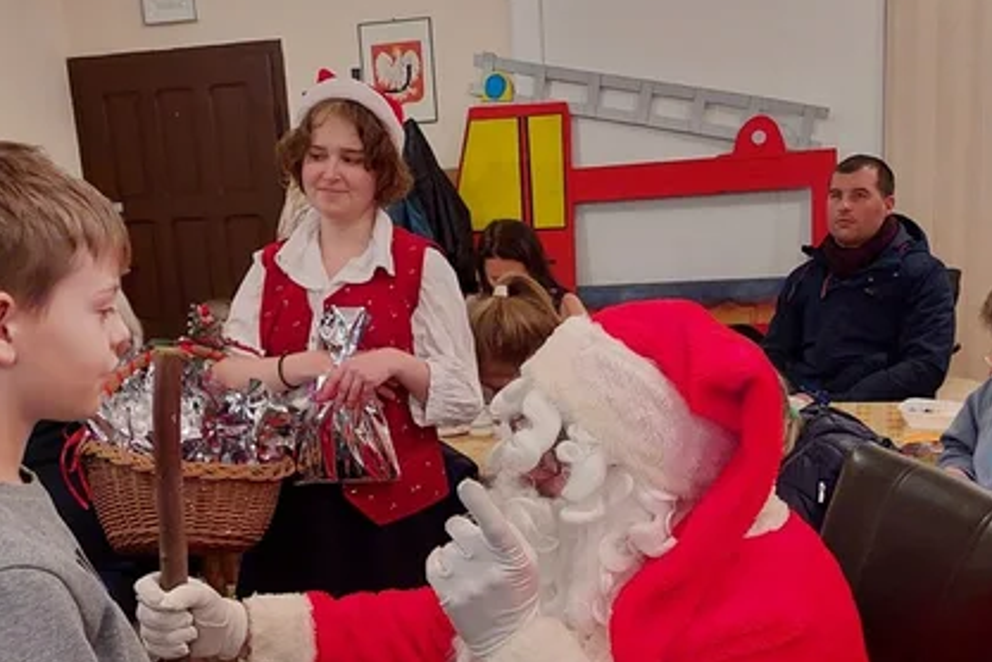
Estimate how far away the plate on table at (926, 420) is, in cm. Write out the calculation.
Edge pixels: (899, 408), (961, 408)
Physical span ≈ 16.3 cm
Span in pixels = 961 - 899 = 62 px
Focal length ≈ 1070 px
Distance = focal length * physical span / span in pixels = 1070 * 16.3 / 62 = 281.3 cm
